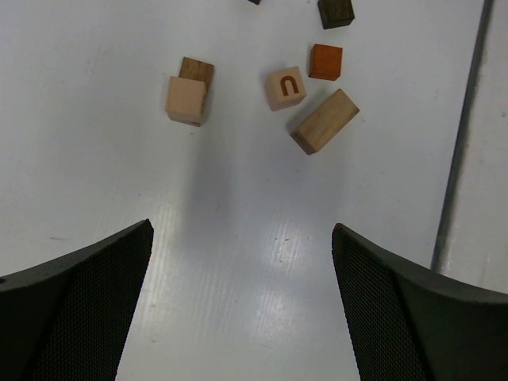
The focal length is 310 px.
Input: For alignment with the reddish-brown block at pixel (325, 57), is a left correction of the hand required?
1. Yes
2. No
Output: 2.
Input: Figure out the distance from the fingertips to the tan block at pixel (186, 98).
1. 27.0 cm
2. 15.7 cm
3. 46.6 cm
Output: 2.
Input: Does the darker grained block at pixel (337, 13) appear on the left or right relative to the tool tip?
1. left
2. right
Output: 2.
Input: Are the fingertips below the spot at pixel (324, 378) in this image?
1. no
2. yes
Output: 1.
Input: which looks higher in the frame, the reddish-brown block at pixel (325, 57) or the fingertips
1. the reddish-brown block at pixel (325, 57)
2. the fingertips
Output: 1.
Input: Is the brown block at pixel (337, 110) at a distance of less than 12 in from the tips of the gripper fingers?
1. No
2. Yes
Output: 2.
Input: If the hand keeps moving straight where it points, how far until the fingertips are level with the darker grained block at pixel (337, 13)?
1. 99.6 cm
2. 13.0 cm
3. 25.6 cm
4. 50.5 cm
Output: 3.
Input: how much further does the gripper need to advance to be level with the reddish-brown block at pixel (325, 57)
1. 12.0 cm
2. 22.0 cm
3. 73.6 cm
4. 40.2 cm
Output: 2.
